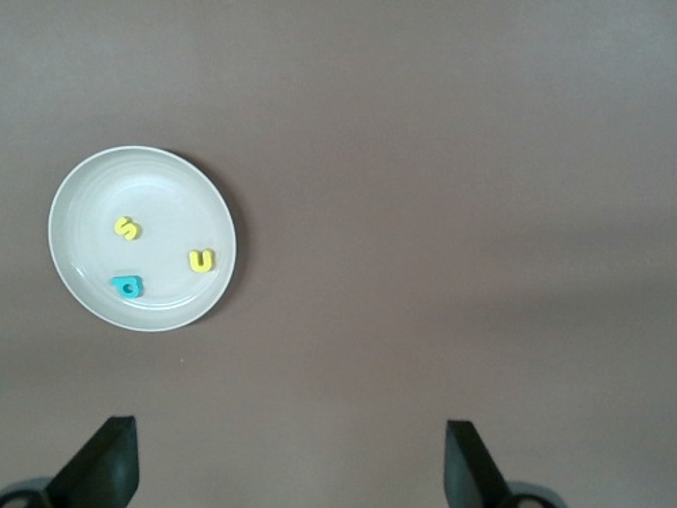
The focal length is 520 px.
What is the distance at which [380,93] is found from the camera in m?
0.520

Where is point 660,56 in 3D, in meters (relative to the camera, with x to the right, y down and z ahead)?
(0.313, -0.193, 0.505)

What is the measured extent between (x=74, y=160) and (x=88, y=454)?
494 mm

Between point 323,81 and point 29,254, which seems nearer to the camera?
point 323,81

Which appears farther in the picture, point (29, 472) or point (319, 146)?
point (29, 472)

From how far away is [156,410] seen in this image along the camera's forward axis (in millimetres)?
616

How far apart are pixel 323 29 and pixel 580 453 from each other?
0.551 m

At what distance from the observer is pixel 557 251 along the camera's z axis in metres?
0.555

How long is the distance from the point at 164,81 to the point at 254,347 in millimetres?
301

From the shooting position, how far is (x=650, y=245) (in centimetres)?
55.0

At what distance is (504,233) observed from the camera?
551 millimetres

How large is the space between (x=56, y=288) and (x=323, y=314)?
0.992 ft

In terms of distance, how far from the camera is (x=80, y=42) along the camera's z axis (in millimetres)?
514

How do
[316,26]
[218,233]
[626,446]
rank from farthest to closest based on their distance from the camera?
[626,446]
[218,233]
[316,26]

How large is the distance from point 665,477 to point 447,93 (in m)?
0.512

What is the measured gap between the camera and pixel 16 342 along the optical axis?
59.9 cm

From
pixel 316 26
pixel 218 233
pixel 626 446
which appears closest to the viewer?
pixel 316 26

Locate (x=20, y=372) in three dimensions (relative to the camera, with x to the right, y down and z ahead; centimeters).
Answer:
(-37.4, 13.9, 60.8)

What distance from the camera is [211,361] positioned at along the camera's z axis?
597 millimetres

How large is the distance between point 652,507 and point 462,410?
0.262 meters

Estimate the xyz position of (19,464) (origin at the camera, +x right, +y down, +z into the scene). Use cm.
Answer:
(-39.4, 25.9, 64.0)

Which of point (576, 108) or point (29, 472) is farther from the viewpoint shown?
point (29, 472)

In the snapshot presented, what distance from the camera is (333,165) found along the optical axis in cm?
53.9
